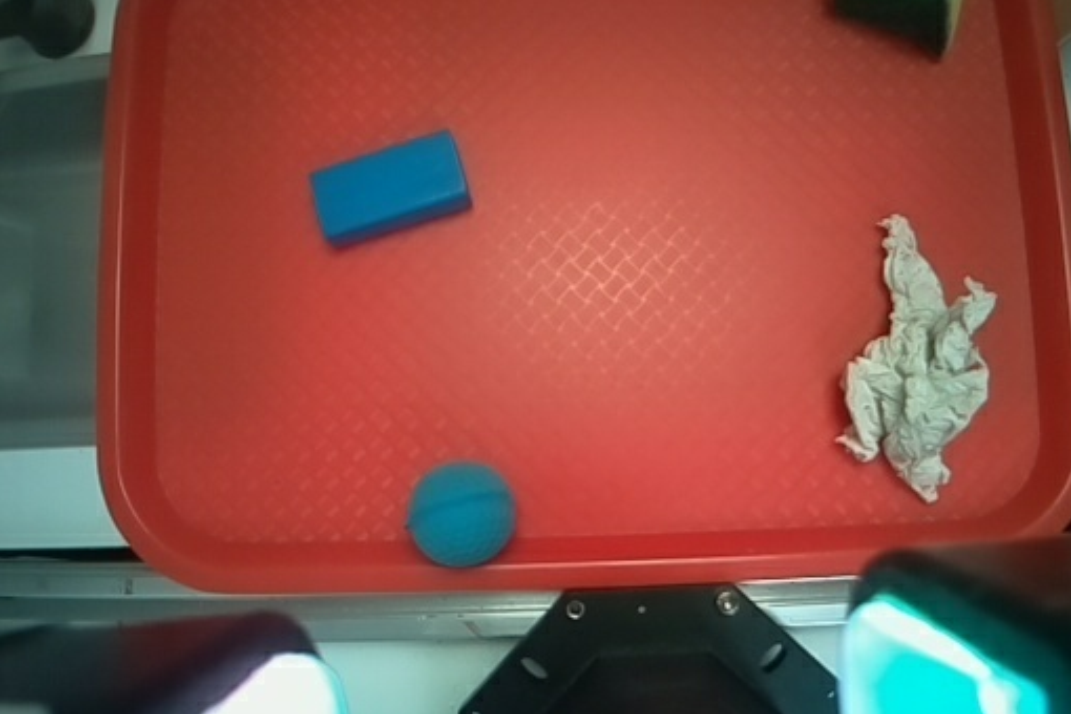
Point to a crumpled paper towel.
918,368
Give the pixel coordinates of a flat blue block.
393,185
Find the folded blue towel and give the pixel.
Not visible
Where in the image can you see the blue ball?
463,513
